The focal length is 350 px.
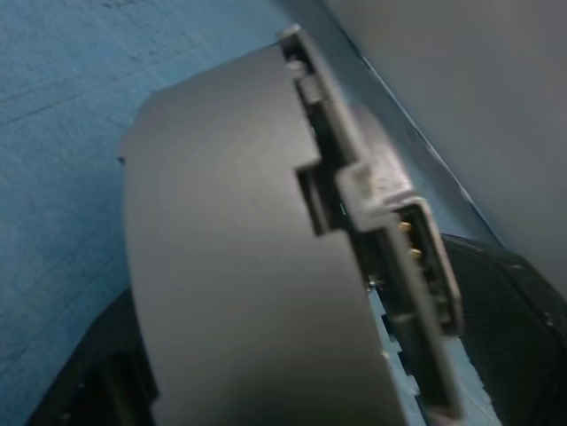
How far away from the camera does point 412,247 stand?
0.068 meters

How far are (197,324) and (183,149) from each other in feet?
0.096

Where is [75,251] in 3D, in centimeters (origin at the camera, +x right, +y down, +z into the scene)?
(-5.6, 1.0, 9.2)

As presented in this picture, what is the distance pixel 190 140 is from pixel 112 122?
78 mm

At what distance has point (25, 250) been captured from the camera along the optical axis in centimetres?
8.3

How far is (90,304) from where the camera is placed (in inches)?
3.52

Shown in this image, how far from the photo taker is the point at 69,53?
124mm

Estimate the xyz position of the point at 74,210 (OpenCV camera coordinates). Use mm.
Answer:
(-59, -1, 97)

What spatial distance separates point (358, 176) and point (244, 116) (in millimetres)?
23

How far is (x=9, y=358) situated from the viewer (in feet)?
0.237

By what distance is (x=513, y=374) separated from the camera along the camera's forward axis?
0.218 ft

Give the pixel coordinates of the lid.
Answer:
(416, 266)

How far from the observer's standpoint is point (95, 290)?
3.62 inches

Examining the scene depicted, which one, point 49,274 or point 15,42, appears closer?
point 49,274

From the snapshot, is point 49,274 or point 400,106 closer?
point 49,274

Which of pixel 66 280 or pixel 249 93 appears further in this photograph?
pixel 66 280

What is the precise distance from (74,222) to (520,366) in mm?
110

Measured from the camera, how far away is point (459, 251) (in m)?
0.079
